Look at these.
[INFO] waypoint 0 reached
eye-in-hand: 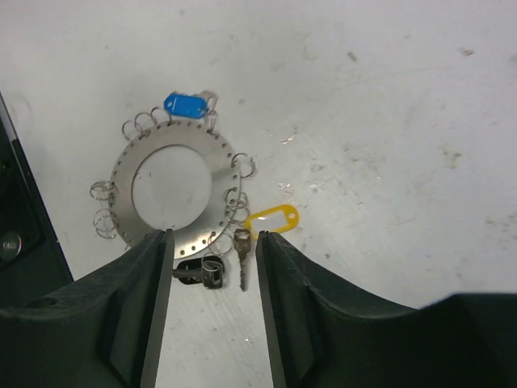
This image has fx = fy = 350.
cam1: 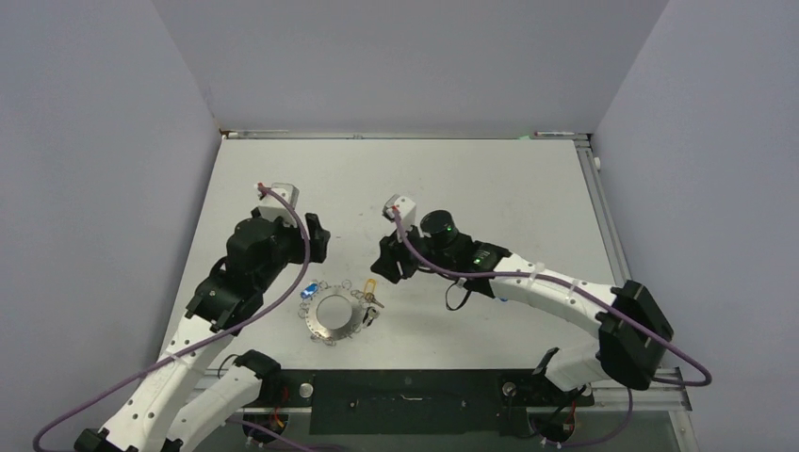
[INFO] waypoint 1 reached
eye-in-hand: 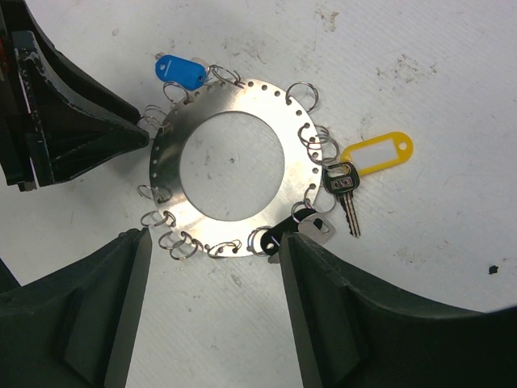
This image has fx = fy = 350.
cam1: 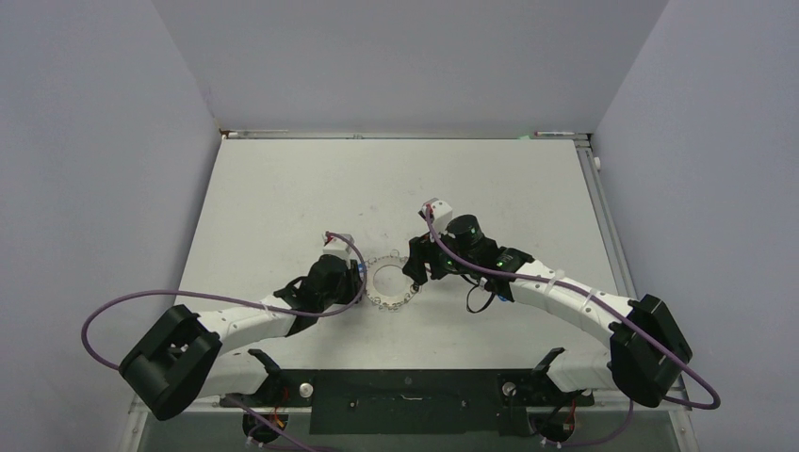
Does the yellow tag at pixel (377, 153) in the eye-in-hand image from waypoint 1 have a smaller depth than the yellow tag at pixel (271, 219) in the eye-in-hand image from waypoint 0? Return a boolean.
true
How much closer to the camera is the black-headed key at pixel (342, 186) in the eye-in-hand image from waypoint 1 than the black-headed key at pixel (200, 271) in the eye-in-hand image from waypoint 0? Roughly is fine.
7 centimeters
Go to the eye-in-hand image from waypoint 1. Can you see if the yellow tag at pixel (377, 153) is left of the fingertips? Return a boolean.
false
